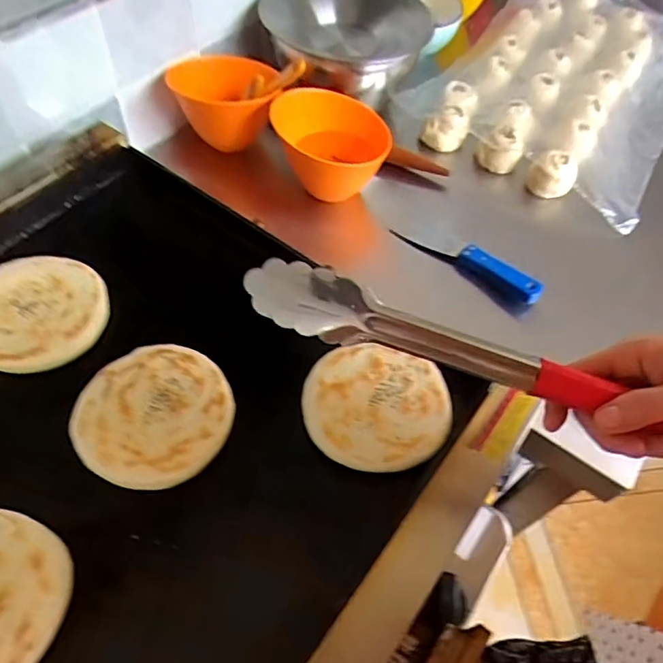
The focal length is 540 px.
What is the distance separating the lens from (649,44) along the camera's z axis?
1.202 m

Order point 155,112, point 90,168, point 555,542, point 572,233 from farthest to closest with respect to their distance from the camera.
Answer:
point 555,542 > point 572,233 > point 155,112 > point 90,168

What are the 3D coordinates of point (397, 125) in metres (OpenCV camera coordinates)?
(0.118, -0.366, 0.967)

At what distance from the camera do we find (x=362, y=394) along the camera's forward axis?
0.482m

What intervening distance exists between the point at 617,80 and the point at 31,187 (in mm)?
1082

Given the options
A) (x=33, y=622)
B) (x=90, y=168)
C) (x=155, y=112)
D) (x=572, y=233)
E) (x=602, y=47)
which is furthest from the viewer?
(x=602, y=47)

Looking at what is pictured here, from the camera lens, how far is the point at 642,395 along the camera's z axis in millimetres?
324

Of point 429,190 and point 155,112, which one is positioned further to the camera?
point 429,190

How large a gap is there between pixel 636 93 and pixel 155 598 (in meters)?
1.212

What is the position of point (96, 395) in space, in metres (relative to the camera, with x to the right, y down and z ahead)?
(-0.196, 0.053, 0.456)

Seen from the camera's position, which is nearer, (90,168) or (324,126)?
(90,168)

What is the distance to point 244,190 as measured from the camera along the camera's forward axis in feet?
2.710

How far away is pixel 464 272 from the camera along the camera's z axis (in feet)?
2.438

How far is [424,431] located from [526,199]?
598mm

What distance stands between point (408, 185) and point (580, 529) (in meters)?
0.945

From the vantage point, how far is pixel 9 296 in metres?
0.507

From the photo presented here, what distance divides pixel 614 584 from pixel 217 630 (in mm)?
1158

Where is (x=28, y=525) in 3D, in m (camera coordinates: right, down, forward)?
(-0.225, 0.144, 0.404)

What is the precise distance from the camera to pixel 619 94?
106.6cm

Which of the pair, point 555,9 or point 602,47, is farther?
point 555,9

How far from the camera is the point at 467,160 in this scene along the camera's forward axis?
3.066 ft

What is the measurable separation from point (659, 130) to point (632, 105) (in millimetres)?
74

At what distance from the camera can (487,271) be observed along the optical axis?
0.725 meters
